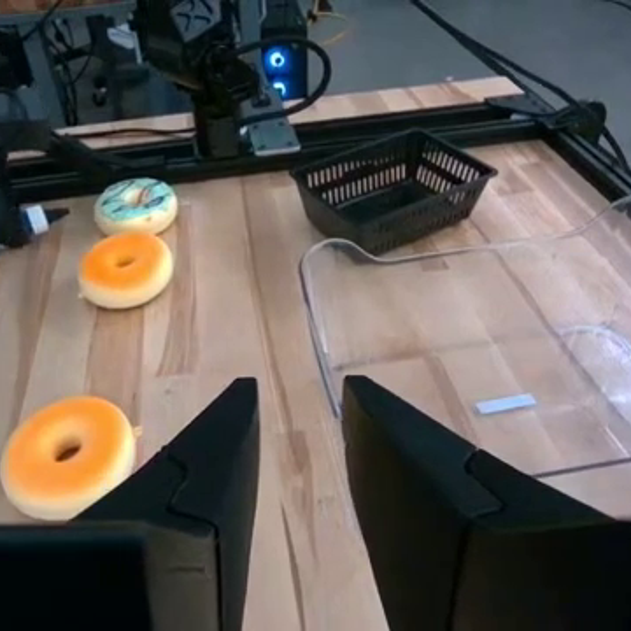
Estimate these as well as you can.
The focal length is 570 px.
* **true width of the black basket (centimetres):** 16
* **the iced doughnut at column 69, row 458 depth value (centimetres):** 35
